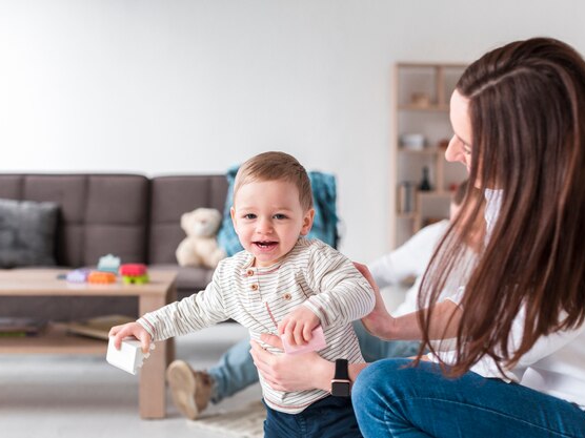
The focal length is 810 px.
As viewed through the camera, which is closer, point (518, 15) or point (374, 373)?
point (374, 373)

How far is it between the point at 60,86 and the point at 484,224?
15.6ft

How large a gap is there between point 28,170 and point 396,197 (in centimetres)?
260

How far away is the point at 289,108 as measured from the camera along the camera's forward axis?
5.80 meters

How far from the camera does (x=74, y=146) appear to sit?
5604 mm

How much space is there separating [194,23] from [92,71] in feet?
2.58

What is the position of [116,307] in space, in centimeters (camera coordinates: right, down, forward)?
(-79, 39, 362)

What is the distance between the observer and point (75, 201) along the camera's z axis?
4251 millimetres

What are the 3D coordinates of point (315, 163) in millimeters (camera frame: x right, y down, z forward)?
(164, -404, 5865)

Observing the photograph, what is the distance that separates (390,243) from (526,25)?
1919 millimetres

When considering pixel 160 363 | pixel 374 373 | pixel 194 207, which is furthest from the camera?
pixel 194 207

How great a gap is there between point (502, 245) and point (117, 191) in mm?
3351

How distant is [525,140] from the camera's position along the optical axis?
1137mm

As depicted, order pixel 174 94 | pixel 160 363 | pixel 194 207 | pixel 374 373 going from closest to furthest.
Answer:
pixel 374 373, pixel 160 363, pixel 194 207, pixel 174 94

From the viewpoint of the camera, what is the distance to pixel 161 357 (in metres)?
2.86

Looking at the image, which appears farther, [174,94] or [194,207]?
[174,94]

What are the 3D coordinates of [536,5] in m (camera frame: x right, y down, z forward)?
(1.81, -1.59, 6.01)

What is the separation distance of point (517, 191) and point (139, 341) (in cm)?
70

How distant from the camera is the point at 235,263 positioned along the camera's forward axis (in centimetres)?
154

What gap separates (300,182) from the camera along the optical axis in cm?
148

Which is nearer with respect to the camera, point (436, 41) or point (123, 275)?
point (123, 275)

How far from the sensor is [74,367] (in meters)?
3.59

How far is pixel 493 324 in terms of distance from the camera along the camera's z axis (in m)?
1.18
